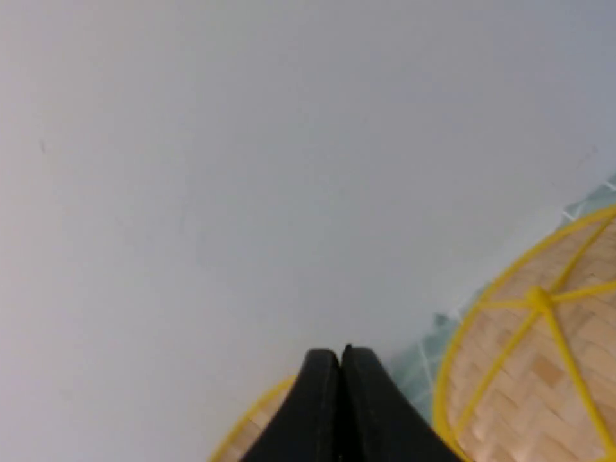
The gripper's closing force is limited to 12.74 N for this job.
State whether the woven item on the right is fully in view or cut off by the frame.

Cut off by the frame

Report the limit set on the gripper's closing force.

The closing force is limited to 12.74 N.

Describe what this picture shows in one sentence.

A tilted close view shows a woven tan item with a yellow rim and yellow spokes at the right, part of a similar item at the bottom, a plain pale grey area filling much of the frame, and dark gripper tips at the bottom edge.

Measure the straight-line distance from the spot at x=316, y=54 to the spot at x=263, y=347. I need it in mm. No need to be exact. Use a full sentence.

The straight-line distance between the spot at x=316, y=54 and the spot at x=263, y=347 is 275 mm.

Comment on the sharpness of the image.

The image is soft and somewhat blurry.

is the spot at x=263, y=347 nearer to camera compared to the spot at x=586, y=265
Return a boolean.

False

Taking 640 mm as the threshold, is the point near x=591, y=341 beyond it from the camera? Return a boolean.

False

